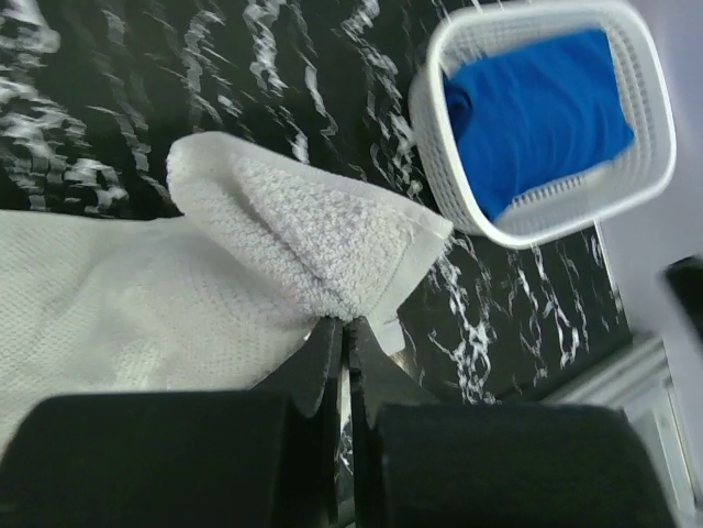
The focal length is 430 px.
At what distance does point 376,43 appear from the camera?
47.6 centimetres

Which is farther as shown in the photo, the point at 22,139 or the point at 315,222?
the point at 22,139

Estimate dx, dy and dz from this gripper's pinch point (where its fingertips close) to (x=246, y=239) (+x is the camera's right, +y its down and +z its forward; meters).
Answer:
(-0.036, -0.030, 0.004)

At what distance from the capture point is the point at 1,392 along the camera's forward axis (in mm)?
274

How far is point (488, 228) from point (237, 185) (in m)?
0.317

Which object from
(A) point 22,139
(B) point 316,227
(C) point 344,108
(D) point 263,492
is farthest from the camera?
(C) point 344,108

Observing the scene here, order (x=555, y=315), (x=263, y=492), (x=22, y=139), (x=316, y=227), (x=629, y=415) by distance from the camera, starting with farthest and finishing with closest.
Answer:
(x=629, y=415) > (x=555, y=315) > (x=22, y=139) > (x=316, y=227) > (x=263, y=492)

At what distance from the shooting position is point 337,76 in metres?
0.456

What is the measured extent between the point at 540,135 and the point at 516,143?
0.143 ft

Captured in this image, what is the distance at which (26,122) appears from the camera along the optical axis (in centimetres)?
34.6

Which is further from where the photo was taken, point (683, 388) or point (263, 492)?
point (683, 388)

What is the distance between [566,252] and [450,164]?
0.279 meters

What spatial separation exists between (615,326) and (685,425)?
0.708ft

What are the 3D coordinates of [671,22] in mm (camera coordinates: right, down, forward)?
(386, -297, 514)

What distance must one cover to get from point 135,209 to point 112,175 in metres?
0.034

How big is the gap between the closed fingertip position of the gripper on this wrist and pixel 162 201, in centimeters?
30.1

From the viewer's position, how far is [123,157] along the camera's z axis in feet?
1.225

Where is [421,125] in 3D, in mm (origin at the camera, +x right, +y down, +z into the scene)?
(73, -152, 459)

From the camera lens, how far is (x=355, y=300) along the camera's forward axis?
145mm

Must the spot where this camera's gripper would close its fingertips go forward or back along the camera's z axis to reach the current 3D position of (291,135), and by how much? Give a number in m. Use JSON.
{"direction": "forward", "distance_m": 0.285}

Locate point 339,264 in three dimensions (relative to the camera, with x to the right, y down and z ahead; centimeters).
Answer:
(-0.4, -0.1, 14.4)

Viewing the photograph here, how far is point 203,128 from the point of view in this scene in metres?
0.401

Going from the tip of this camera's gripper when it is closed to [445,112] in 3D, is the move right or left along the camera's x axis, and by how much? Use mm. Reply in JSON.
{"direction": "right", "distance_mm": 88}

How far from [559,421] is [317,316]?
121 mm

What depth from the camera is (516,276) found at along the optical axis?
54.5cm

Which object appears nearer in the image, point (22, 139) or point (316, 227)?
point (316, 227)

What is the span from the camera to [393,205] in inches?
5.82
